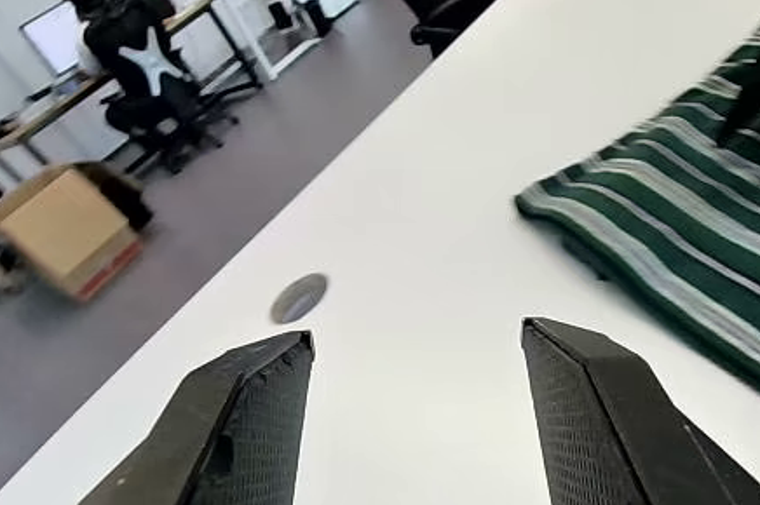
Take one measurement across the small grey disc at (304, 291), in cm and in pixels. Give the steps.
Real span ≈ 5.9 cm
Opposite edges: (274, 323), (323, 273)
Apparent span = √((323 - 274)² + (323 - 273)²) = 70 px
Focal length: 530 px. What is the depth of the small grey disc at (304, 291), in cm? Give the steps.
Depth = focal length · real span / apparent span = 530 · 5.9 / 70 = 44.7 cm
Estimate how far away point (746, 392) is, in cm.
22.4
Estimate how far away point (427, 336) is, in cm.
33.3
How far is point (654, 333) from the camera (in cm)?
26.2
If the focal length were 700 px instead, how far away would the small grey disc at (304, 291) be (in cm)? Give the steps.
Depth = focal length · real span / apparent span = 700 · 5.9 / 70 = 59.0 cm
